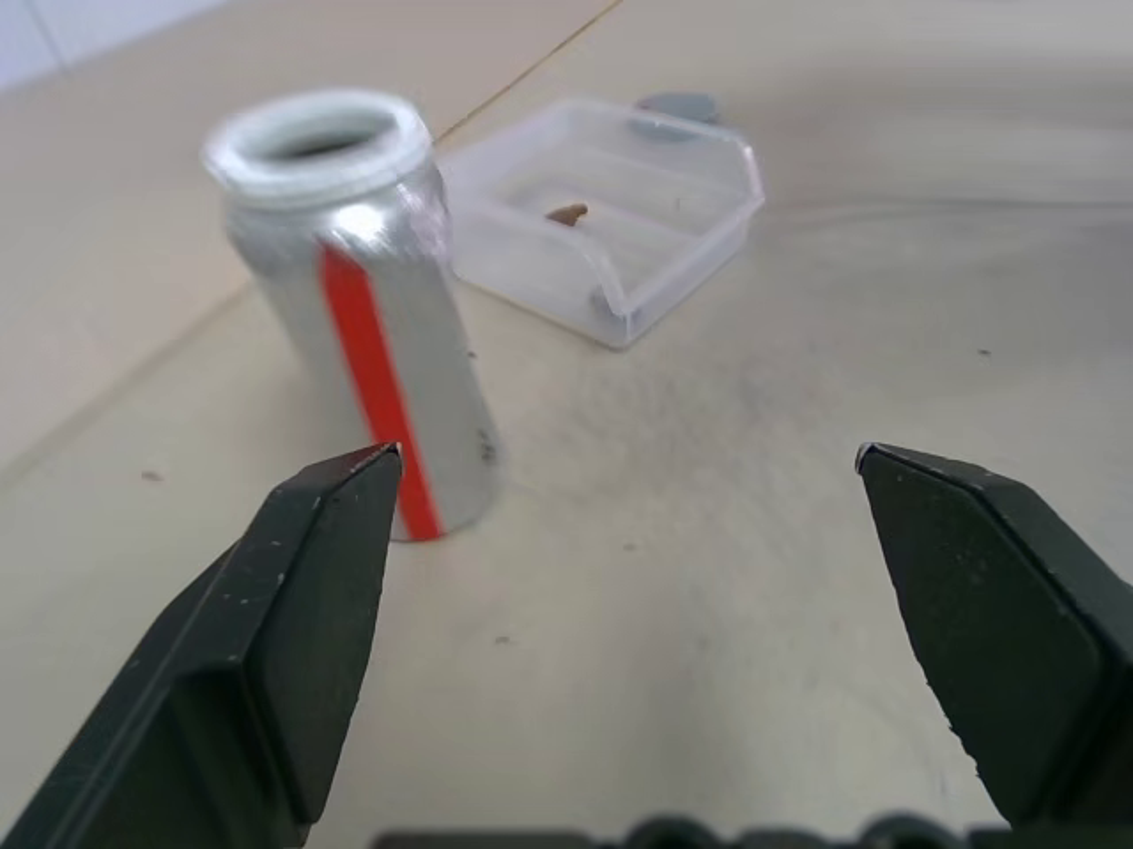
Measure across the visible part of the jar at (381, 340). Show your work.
Physical span ≈ 10.9 cm
Edges: (299, 94), (446, 533)
Span in pixels = √((446 - 299)² + (533 - 94)²) = 463 px
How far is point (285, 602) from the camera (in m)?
0.063
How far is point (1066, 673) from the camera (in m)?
0.062
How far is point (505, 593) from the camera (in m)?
0.169
